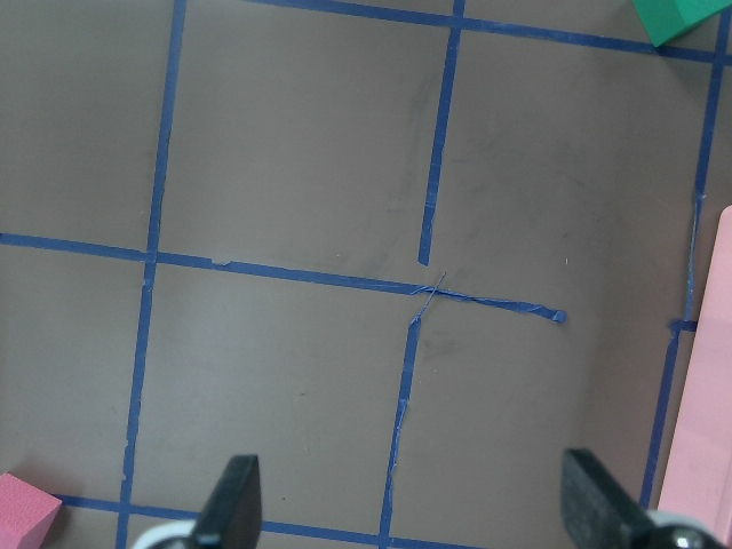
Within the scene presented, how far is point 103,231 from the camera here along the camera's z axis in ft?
1.554

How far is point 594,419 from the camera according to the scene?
48.3 centimetres

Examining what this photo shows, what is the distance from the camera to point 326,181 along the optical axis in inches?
18.48

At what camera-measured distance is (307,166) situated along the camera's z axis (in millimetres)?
469

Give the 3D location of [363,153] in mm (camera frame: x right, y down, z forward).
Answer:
(-4, -108, 468)

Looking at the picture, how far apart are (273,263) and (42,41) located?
0.280 metres

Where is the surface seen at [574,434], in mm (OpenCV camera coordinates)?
(189, 144, 484)

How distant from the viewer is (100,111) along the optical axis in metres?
0.466

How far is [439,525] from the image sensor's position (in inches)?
19.33

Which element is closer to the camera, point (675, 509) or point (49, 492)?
point (675, 509)

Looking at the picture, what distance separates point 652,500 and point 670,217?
0.852 ft

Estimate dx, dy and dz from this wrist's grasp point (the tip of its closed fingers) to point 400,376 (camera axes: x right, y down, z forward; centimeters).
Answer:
(1.8, 3.3, 32.1)

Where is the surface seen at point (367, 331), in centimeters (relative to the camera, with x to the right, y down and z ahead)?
(0.0, 4.9, 47.9)

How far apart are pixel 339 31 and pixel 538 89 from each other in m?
0.180

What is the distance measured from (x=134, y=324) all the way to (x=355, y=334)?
200mm

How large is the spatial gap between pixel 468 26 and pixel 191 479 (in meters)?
0.476

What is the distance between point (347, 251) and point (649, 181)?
0.898 ft

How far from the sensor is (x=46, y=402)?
0.485 meters

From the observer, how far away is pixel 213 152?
468mm

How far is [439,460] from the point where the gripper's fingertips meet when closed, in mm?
349

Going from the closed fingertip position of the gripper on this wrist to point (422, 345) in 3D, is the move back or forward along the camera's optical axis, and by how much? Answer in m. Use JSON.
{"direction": "forward", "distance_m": 0.319}

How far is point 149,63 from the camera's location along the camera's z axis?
463 mm

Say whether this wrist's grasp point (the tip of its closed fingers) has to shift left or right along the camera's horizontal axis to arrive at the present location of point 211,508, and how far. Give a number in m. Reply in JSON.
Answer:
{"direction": "left", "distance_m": 0.047}
